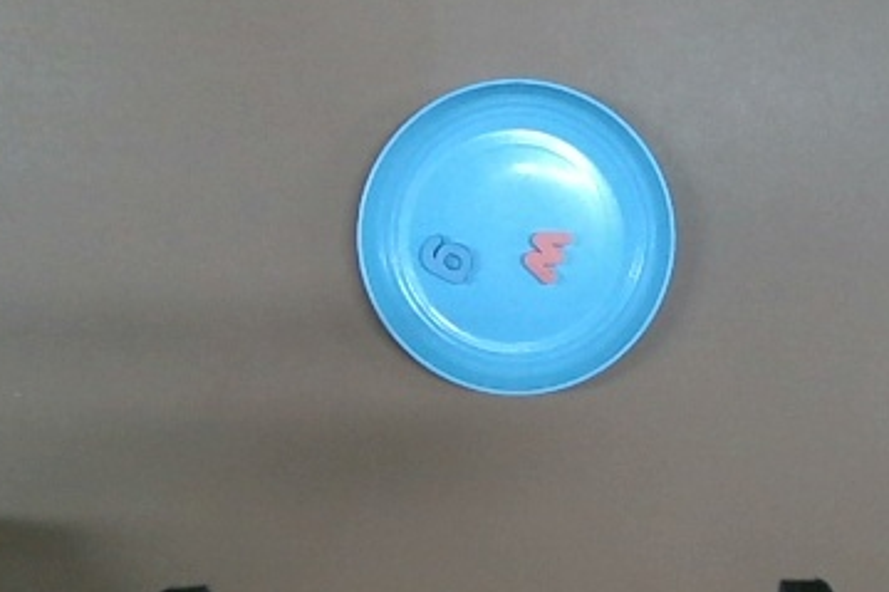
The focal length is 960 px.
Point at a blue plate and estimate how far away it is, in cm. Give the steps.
Position in the image: (516, 206)
Edges: (357, 236), (674, 236)
Apparent size = 674 − 357 = 317 px
Real size ≈ 19.8 cm
Distance from the camera = focal length × real size / apparent size = 960 × 19.8 / 317 = 60.0 cm
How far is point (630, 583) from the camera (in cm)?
63.8
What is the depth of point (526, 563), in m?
0.636
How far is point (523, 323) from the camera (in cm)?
61.5
